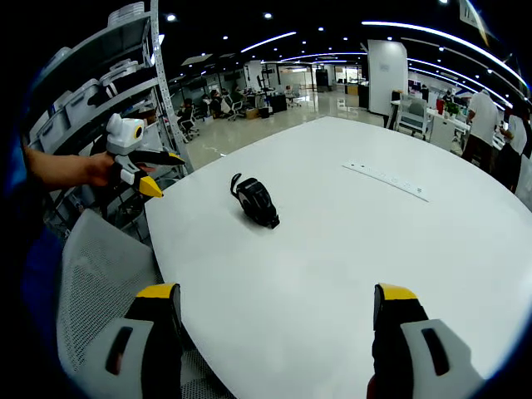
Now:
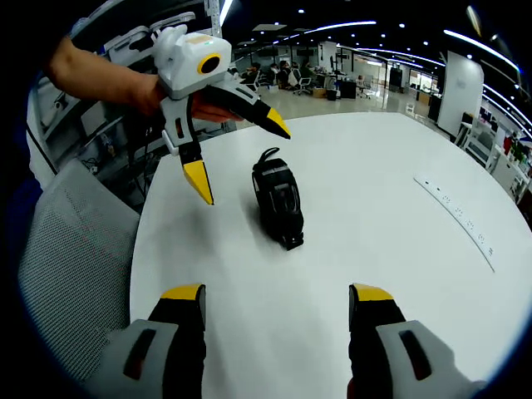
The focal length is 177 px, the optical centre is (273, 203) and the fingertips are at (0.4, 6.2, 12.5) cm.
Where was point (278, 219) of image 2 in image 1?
[262, 212]
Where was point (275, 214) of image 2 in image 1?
[260, 209]
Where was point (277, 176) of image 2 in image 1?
[254, 187]
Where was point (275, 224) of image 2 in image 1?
[261, 216]
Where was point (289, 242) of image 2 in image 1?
[272, 224]
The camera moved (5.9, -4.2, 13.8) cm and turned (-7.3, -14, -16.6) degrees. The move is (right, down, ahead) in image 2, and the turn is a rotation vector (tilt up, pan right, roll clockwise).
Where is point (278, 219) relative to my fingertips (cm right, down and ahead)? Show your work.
Same point in image 1: (262, 212)
Lens distortion: small
With the camera's turn undone = (262, 212) rotated by (7.3, 14, 16.6) degrees = (306, 192)
Disparity in x = 306 - 278 = 28 px
Pixels from centre = 306 - 273 = 33 px
Depth = (focal length * move right - pixels from centre * move ahead) / disparity = (177 * 5.9 - 33 * 13.8) / 28 = (1044.3 - 455.4) / 28 = 588.9 / 28 = 21.0 cm
Right of the camera = (x - centre x) * depth / focal length = (278 - 273) * 21.0 / 177 = 0.6 cm
Down from the camera = (y - centre y) * depth / focal length = (219 - 203) * 21.0 / 177 = 1.9 cm
From the fingertips = (right, down, depth) - fingertips = (0.6, 1.9, 21.0) - (0.4, 6.2, 12.5) = (0.2, -4.3, 8.5) cm
Between the fingers? no
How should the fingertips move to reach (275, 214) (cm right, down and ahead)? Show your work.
Same point in image 1: (260, 209)
Lens distortion: small
With the camera's turn undone = (260, 209) rotated by (7.3, 14, 16.6) degrees = (305, 189)
Disparity in x = 305 - 275 = 30 px
Pixels from centre = 305 - 273 = 32 px
Depth = (focal length * move right - pixels from centre * move ahead) / disparity = (177 * 5.9 - 32 * 13.8) / 30 = (1044.3 - 441.6) / 30 = 602.7 / 30 = 20.1 cm
Right of the camera = (x - centre x) * depth / focal length = (275 - 273) * 20.1 / 177 = 0.2 cm
Down from the camera = (y - centre y) * depth / focal length = (214 - 203) * 20.1 / 177 = 1.2 cm
From the fingertips = (right, down, depth) - fingertips = (0.2, 1.2, 20.1) - (0.4, 6.2, 12.5) = (-0.2, -5.0, 7.6) cm
Between the fingers? no
